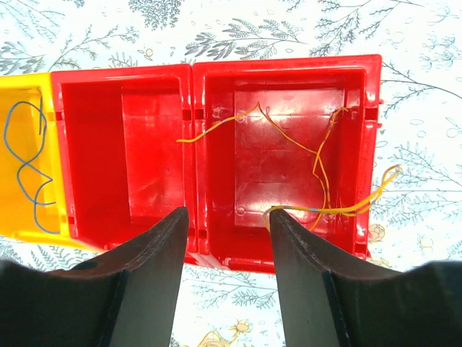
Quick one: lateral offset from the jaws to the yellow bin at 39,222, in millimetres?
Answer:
211 to the left
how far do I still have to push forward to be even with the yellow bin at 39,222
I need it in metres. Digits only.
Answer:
0.079
